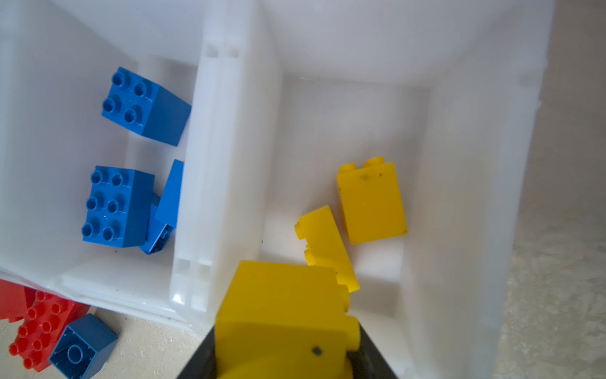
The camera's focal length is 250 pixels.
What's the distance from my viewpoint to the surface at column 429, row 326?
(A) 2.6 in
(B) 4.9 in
(B) 4.9 in
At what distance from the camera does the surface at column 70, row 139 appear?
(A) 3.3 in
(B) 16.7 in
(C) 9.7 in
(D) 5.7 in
(D) 5.7 in
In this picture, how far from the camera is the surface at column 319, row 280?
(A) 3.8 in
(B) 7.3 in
(A) 3.8 in
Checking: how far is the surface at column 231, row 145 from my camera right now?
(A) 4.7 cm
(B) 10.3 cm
(B) 10.3 cm
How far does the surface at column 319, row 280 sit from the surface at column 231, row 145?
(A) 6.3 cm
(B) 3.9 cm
(A) 6.3 cm
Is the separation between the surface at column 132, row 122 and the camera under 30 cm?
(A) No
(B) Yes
(B) Yes
